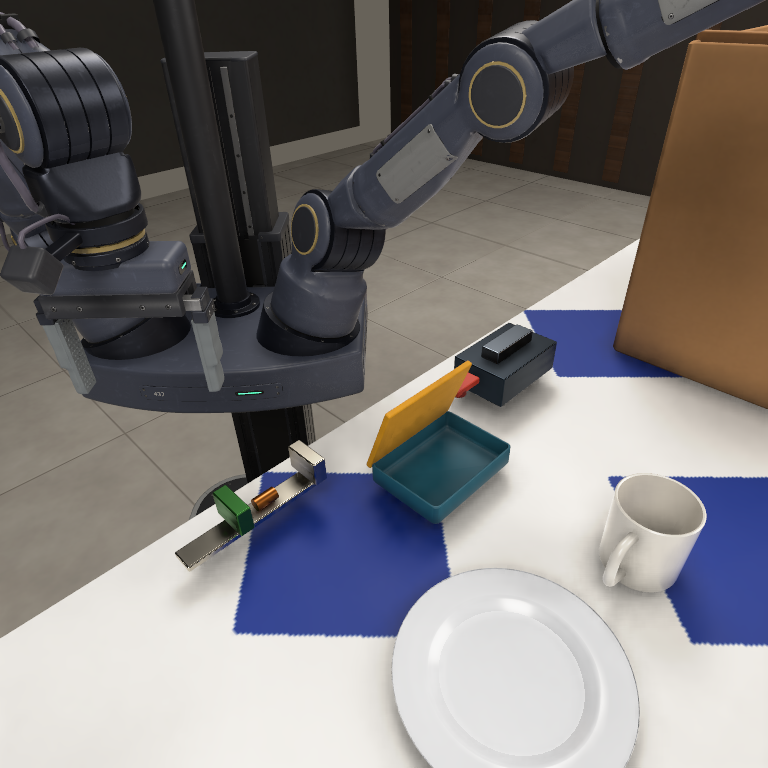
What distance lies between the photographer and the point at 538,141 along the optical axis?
452.4cm

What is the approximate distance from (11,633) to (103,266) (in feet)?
1.354

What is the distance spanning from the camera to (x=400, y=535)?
664 mm

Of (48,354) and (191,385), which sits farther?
(48,354)

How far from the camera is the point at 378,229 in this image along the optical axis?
79.6 cm

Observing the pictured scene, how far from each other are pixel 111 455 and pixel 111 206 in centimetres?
178.3

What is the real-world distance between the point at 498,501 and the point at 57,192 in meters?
0.559

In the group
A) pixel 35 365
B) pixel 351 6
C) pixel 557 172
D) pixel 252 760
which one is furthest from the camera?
pixel 351 6

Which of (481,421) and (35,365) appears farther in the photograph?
(35,365)

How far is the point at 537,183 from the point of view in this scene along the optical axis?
4.421m

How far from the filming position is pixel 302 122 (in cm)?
577.8

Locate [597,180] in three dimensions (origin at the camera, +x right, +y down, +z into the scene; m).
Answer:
(1.641, -1.564, 4.320)

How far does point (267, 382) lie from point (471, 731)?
53.5 centimetres

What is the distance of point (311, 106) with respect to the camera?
5.778 m

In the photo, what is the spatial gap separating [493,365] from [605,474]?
0.693 feet

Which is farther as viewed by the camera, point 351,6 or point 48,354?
point 351,6

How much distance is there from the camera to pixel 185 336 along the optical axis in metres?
0.915

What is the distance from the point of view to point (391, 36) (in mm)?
5090

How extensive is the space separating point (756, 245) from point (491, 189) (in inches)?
150.46

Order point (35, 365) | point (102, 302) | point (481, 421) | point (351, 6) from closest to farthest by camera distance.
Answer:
point (102, 302) < point (481, 421) < point (35, 365) < point (351, 6)

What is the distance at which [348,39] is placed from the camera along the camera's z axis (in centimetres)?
577.1

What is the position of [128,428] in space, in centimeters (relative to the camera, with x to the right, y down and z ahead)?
(-95.1, 16.6, 209.1)

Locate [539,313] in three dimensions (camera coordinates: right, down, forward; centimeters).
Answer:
(30.2, -13.7, 109.0)
